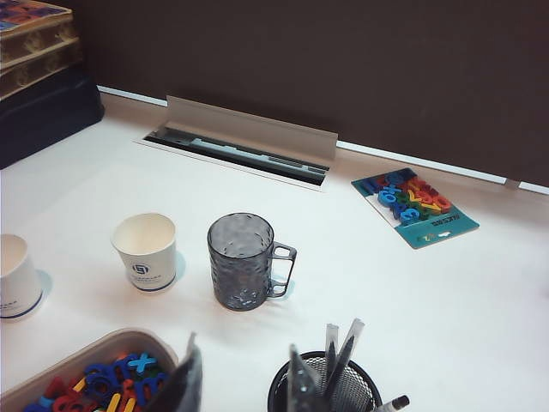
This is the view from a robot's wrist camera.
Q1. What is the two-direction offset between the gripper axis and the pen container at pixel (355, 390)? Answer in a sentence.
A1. It's 0.070 m to the right and 0.225 m down in the gripper's frame.

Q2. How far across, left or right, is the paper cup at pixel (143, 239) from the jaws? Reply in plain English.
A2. For the paper cup at pixel (143, 239): 0.171 m to the left.

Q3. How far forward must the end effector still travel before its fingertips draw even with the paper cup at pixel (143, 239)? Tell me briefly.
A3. 0.335 m from the fingertips.

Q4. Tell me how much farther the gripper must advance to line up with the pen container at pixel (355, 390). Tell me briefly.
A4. 0.140 m ahead.

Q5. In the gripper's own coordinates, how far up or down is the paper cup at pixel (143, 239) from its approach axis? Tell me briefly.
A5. Move the gripper 0.217 m down.

